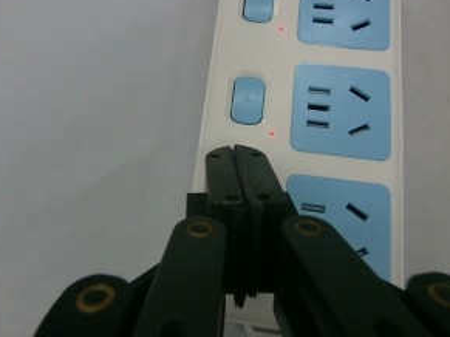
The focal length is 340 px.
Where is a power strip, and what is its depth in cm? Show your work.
Position in the image: (305, 93)
Opposite edges: (203, 125), (401, 125)
Size in the image = 401 − 203 = 198 px
Real size ≈ 7.0 cm
Distance from the camera = focal length × real size / size in the image = 340 × 7.0 / 198 = 12.0 cm
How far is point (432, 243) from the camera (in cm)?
13.5
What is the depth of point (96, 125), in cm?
15.3
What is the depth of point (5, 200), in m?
0.145
